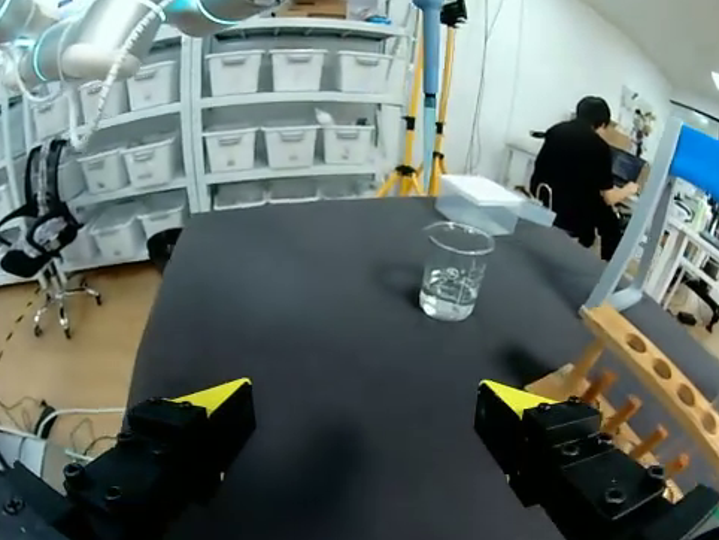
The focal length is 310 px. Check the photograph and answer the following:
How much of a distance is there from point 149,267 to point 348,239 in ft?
5.949

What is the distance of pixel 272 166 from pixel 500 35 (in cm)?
218.0

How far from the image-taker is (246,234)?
1.441 feet

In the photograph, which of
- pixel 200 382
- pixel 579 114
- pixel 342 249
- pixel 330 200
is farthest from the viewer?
pixel 579 114

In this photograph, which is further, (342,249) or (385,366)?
(342,249)

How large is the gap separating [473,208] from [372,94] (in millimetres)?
1372

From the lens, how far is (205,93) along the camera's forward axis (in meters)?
1.319

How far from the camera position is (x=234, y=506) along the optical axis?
0.140 m

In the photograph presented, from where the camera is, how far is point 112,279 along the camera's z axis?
60.30 inches

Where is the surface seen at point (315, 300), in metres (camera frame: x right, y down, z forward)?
(-0.045, 0.031, 0.322)

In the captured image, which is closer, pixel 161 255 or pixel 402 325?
pixel 402 325

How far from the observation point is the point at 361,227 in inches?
18.84

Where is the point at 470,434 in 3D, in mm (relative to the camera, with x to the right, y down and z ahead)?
(79, 118, 194)

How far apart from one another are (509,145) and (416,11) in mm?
1357

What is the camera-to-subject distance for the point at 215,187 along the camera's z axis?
177.0 centimetres

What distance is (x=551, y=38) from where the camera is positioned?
1.963m

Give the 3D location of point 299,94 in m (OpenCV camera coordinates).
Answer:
(-0.314, -0.900, 1.421)

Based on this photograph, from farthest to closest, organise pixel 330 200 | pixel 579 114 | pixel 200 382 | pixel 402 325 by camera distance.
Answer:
pixel 579 114 > pixel 330 200 > pixel 402 325 > pixel 200 382

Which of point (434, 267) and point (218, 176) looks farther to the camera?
point (218, 176)

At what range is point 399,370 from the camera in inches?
9.77

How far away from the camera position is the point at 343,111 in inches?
73.75

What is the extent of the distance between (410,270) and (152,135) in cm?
192.9

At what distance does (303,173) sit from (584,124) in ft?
5.057
